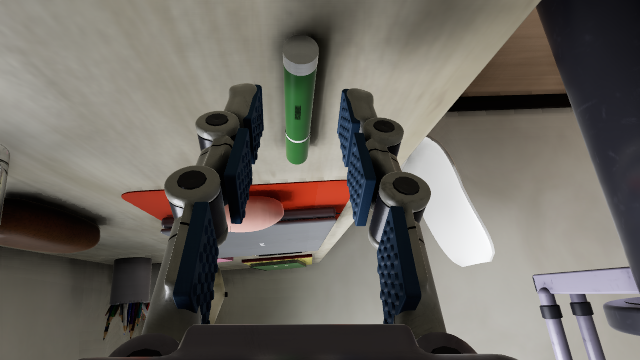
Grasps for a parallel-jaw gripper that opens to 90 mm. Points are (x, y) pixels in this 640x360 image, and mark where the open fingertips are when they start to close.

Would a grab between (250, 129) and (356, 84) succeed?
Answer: Yes

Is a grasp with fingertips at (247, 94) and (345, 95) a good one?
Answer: Yes

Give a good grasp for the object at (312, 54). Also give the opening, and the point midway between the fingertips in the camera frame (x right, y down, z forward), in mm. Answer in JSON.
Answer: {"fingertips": [[266, 110], [327, 108]], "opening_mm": 37, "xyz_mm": [-14, -43, 207]}

